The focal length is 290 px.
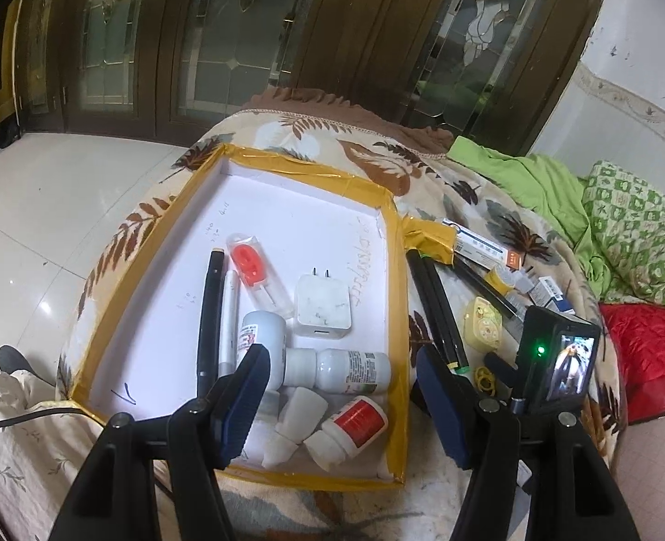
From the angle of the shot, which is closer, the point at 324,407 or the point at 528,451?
the point at 528,451

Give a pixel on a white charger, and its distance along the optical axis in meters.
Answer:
(323, 305), 0.234 meters

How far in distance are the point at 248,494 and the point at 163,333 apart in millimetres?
138

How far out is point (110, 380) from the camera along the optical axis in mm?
153

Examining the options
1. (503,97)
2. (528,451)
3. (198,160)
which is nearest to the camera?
(528,451)

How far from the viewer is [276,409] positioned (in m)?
0.173

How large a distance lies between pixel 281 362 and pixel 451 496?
0.186 meters

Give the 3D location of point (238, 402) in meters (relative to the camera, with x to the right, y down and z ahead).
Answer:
(-0.030, 0.041, 0.080)

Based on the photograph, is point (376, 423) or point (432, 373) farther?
point (376, 423)

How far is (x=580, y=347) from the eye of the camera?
130mm

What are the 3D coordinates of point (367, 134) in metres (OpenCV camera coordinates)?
(0.068, -0.274, 0.529)

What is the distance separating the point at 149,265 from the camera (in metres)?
0.213

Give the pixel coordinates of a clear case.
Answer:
[258, 273]

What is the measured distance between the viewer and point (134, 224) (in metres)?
0.267

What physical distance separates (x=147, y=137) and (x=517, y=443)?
1.573 meters

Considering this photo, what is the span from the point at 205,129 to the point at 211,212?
1051mm

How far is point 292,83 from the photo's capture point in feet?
2.982

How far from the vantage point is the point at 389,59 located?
79.6 centimetres

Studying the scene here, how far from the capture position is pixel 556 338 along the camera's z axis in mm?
126
